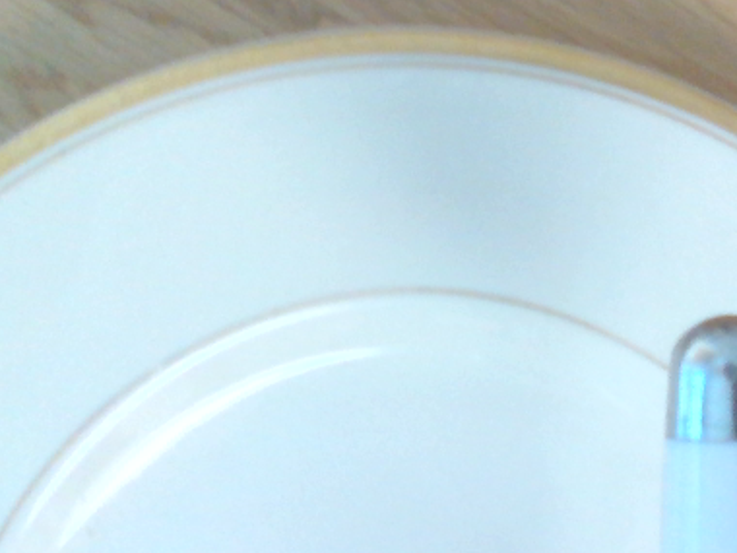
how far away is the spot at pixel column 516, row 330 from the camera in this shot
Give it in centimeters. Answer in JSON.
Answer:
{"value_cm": 21.3}
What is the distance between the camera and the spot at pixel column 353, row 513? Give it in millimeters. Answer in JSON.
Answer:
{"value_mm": 215}
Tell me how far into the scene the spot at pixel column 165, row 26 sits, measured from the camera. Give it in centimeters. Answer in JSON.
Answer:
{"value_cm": 23.3}
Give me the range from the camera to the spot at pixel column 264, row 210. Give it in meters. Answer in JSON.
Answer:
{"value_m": 0.211}
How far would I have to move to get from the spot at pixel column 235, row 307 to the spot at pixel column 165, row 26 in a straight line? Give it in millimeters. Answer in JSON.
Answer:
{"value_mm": 59}
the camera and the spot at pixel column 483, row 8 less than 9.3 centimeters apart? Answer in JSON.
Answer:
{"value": false}
